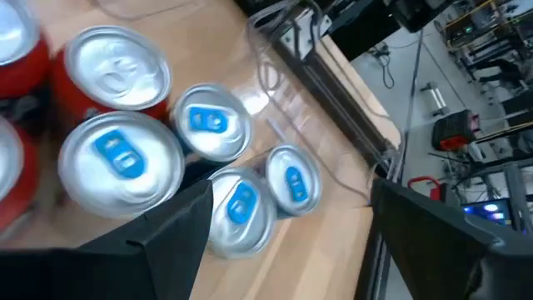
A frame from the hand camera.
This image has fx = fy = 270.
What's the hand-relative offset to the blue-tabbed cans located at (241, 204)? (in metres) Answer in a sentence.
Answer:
The blue-tabbed cans located at (241, 204) is 0.025 m to the left, 0.031 m down and 0.043 m forward.
